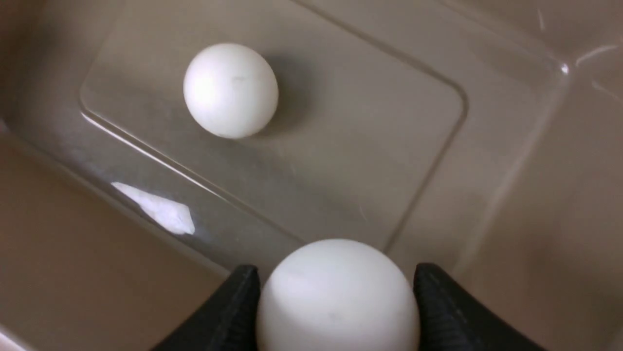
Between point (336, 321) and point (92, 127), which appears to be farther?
point (92, 127)

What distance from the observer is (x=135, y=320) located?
0.518ft

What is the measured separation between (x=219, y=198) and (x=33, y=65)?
4.57 inches

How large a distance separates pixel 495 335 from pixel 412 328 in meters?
0.022

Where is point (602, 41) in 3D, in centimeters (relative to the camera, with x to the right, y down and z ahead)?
(11.2, -5.6, 17.6)

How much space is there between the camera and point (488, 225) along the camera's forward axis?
7.72 inches

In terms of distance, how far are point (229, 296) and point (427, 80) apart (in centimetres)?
14.4

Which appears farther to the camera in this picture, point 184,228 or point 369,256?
point 184,228

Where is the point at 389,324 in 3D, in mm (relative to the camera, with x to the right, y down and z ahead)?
(15, 30, 95)

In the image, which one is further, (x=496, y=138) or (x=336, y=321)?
(x=496, y=138)

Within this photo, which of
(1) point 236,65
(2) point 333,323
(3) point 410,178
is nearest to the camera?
(2) point 333,323

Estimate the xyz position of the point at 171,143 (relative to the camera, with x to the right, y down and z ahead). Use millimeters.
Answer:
(-72, -19, 214)

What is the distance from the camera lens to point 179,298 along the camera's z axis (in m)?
0.181

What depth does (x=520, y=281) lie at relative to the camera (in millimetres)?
162

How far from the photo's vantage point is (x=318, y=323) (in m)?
0.093

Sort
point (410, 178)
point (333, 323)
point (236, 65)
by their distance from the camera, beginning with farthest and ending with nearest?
point (410, 178), point (236, 65), point (333, 323)

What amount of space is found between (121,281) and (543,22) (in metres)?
0.202

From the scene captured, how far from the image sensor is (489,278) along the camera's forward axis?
18.0 cm

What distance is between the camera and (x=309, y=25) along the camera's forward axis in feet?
0.680

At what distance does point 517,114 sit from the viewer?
0.198 m

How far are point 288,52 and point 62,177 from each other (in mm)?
126

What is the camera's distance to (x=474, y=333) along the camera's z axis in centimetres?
8.0

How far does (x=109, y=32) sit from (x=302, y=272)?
179 millimetres
